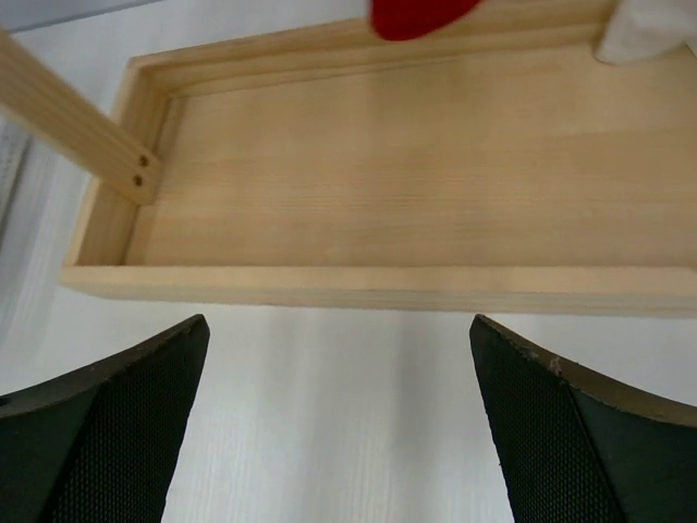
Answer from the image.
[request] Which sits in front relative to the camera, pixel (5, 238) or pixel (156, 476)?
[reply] pixel (156, 476)
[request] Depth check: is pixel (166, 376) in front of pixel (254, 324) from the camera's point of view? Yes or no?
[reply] Yes
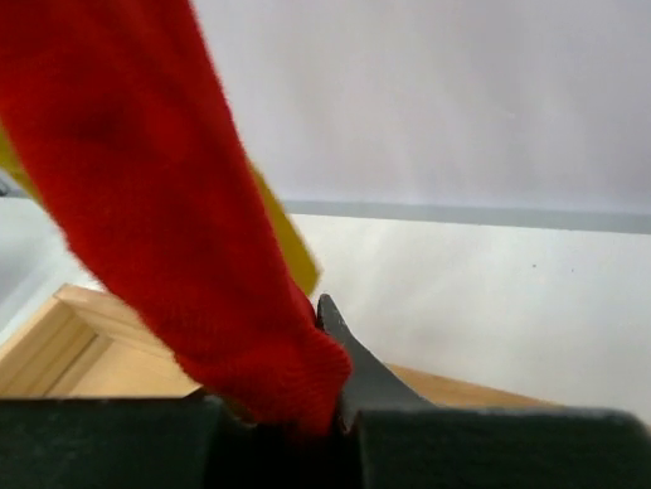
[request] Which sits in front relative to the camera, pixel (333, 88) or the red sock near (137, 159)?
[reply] red sock near (137, 159)
